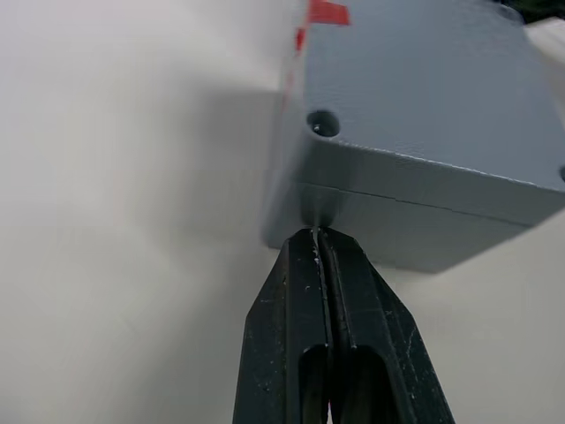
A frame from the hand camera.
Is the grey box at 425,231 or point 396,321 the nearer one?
point 396,321
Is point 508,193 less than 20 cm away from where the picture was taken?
yes
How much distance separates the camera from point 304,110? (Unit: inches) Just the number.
3
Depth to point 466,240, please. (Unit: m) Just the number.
0.10
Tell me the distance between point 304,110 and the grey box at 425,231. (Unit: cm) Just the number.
5
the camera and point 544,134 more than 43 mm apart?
yes
